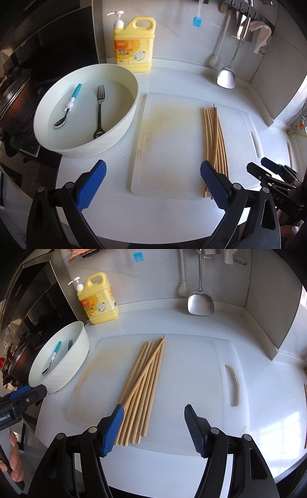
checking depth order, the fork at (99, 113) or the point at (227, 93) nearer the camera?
the fork at (99, 113)

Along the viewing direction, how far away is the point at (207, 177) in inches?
3.5 in

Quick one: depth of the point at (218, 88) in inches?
16.3 in

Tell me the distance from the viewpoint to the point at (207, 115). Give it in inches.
11.7 in

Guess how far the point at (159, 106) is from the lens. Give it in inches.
12.1 in

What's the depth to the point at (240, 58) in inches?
14.4 in

